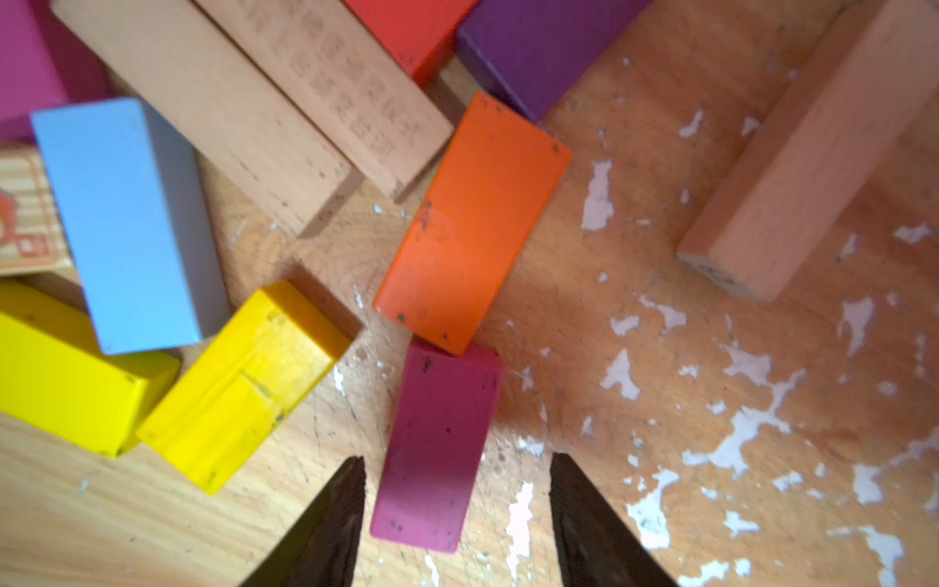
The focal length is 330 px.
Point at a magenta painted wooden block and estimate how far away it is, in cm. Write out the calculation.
Pixel: (437, 442)
Edge pixels: (413, 546), (457, 356)
Size in pixels = √((457 − 413)² + (546 − 356)²) = 195 px
True size ≈ 5.6 cm
Distance from the camera = focal length × true size ÷ size in pixels = 330 × 5.6 ÷ 195 = 9.5 cm
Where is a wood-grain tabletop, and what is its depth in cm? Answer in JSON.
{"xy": [152, 533], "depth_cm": 12.0}
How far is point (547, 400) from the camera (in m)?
0.113
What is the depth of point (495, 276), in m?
0.090
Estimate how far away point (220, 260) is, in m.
0.103
